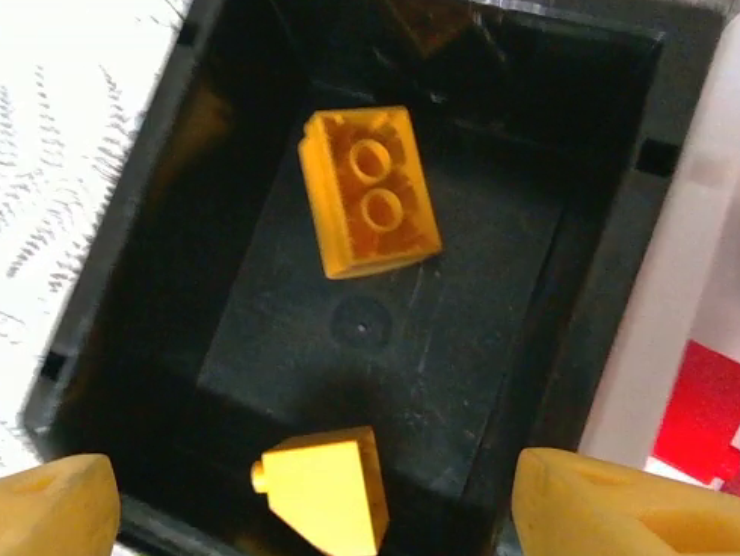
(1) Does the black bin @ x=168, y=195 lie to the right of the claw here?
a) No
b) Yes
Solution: a) No
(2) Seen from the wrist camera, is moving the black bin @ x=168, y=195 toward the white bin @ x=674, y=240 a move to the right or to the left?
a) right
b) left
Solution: a) right
